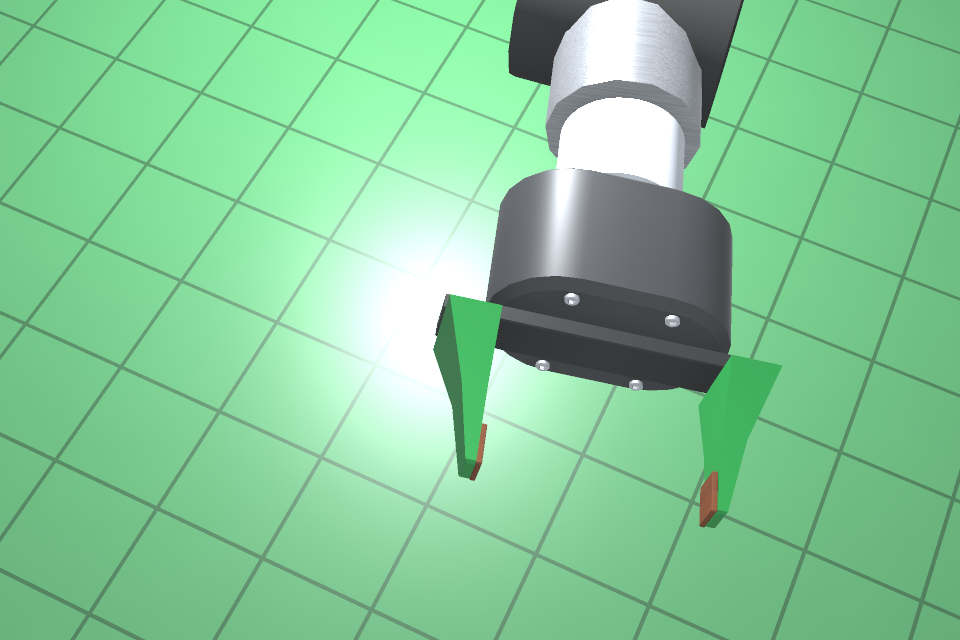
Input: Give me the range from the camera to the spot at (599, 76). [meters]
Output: 0.483 m
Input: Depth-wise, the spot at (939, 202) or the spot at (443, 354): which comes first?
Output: the spot at (443, 354)
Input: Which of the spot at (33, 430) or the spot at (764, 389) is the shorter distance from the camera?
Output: the spot at (764, 389)
